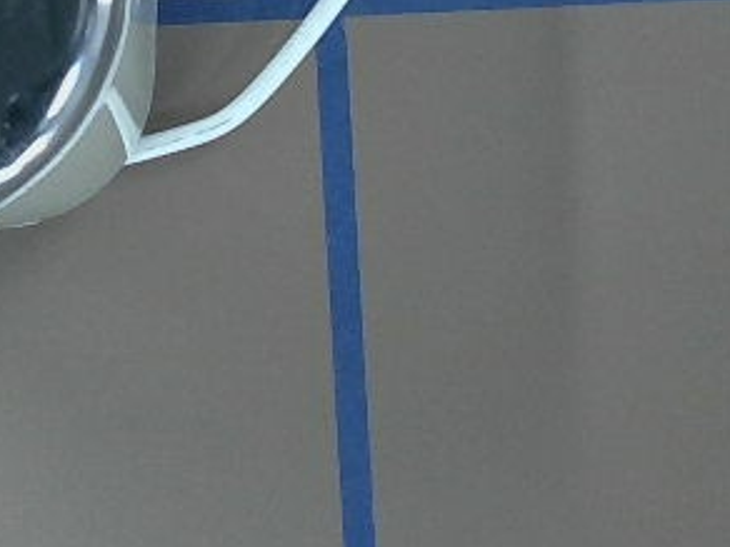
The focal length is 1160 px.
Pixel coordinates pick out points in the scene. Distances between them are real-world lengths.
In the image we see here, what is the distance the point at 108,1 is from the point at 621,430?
260 millimetres

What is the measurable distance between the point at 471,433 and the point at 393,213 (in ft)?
0.24

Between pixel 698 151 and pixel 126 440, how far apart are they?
0.21 m

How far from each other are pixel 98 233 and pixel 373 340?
9.5cm

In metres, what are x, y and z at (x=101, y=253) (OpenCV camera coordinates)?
(-0.084, -0.006, 0.366)

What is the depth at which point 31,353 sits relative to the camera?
365 millimetres

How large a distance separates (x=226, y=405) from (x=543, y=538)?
11.0 centimetres

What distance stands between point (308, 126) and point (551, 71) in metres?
0.08

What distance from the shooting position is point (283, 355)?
0.38 metres

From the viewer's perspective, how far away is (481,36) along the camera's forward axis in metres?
0.38

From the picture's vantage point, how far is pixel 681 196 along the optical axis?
391 mm

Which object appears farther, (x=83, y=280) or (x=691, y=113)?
(x=691, y=113)

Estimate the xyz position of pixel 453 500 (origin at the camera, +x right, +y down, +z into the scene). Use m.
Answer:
(0.028, 0.072, 0.387)

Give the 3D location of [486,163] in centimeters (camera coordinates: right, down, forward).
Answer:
(3.9, -3.6, 38.2)

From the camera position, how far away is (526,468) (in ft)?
1.28

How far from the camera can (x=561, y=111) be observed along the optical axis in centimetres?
38.4

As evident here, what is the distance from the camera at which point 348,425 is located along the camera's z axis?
14.99 inches

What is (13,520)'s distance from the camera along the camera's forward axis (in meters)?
0.37

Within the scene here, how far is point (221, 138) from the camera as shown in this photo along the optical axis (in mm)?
369
